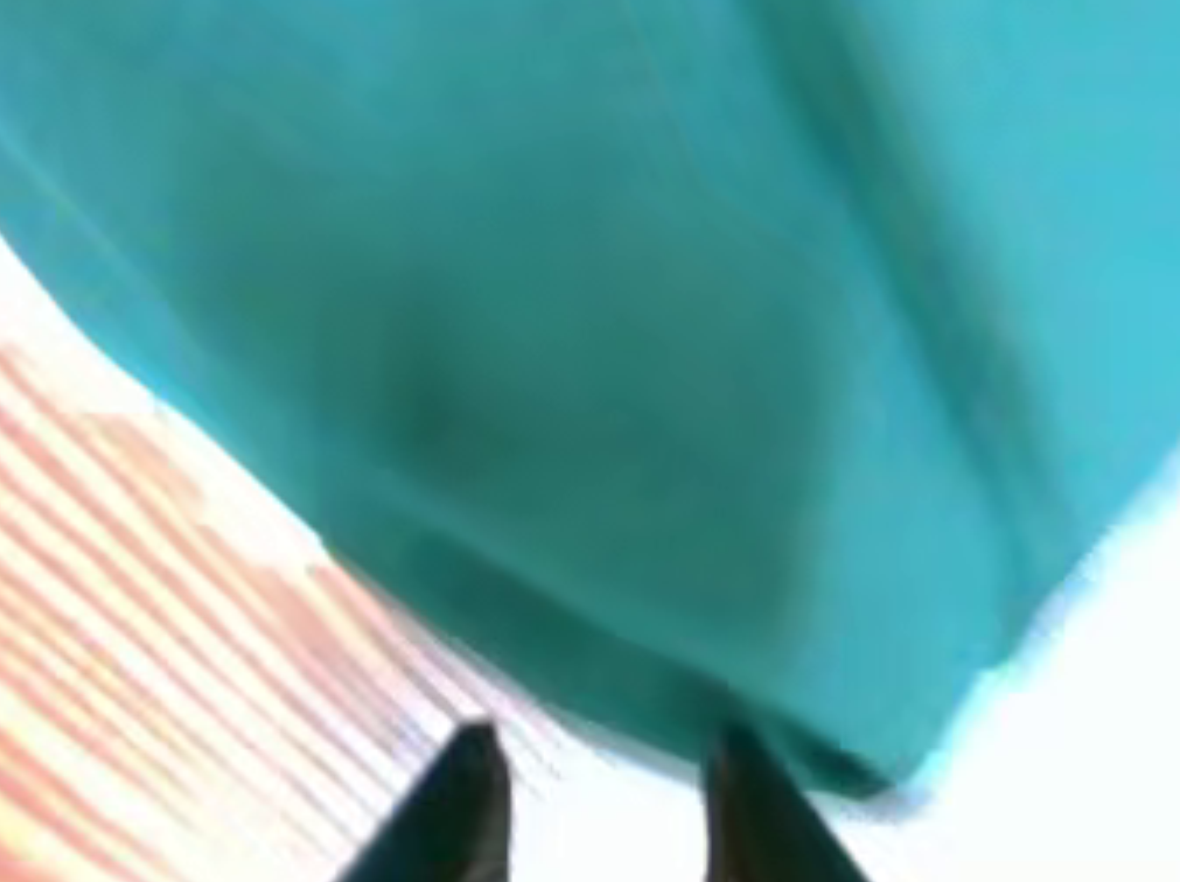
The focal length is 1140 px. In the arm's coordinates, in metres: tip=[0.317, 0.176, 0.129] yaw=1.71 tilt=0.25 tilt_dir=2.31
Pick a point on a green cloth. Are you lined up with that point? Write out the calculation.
Green cloth: pixel (635, 124)
Spot straight below the gripper: (470, 336)
Gap right in the picture ≈ 0.033 m
Gap up in the picture ≈ 0.040 m
Picture right, in the arm's axes = (cos(yaw), sin(yaw)) = (cos(1.71), sin(1.71)) = (-0.139, 0.990)
Picture up, in the arm's axes = (-sin(yaw), cos(yaw)) = (-0.990, -0.139)
Move = gap right × picture right + gap up × picture up = 0.033 × (-0.139, 0.990) + 0.040 × (-0.990, -0.139) = (-0.044, 0.027) m
Target = tip + move = (0.317, 0.176) + (-0.044, 0.027) = (0.273, 0.203) m
Distance to move = √((-0.044)² + 0.027²) = 0.052 m
Lined up (within 0.02 m)? 0.052 ≥ 0.02, so no
